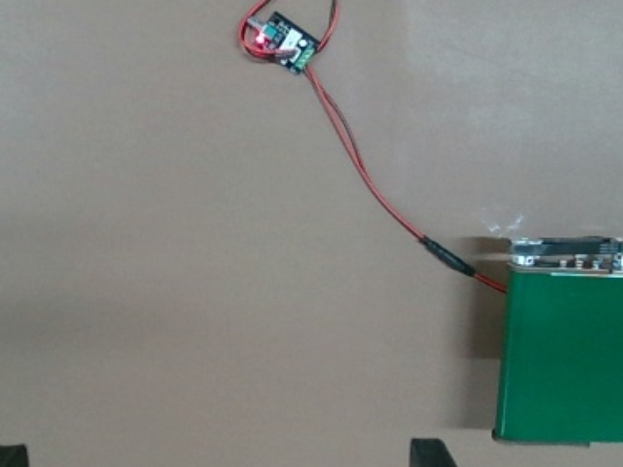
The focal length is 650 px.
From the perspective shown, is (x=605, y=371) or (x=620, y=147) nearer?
(x=605, y=371)

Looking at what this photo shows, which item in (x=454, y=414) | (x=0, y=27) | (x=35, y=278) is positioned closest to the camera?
(x=0, y=27)

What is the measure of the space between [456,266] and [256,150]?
21.6 centimetres

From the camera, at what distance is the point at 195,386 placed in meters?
0.615

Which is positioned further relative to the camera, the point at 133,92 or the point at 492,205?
the point at 492,205

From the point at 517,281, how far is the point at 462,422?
171mm

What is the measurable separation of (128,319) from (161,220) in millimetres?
101

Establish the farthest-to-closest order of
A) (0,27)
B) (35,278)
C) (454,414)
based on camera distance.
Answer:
(454,414) → (35,278) → (0,27)

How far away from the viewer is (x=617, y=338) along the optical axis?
571 mm

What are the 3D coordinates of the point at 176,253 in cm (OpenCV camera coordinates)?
(-12.6, 1.8, 59.3)

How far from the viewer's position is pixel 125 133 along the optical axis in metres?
0.570

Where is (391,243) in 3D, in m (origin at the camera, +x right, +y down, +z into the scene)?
(0.073, 0.009, 0.610)

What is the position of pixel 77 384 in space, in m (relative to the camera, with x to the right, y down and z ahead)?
(-0.224, 0.144, 0.604)

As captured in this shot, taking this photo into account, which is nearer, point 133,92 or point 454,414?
point 133,92

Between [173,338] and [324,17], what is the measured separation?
32.6 centimetres

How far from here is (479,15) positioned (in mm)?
583

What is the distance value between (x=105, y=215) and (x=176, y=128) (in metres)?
0.103

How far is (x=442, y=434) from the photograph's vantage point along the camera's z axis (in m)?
0.646

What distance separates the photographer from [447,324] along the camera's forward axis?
62.8 centimetres

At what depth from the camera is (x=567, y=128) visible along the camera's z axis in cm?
60.7

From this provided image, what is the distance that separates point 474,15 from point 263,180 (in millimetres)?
240

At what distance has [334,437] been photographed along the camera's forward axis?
636mm

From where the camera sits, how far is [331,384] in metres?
0.627
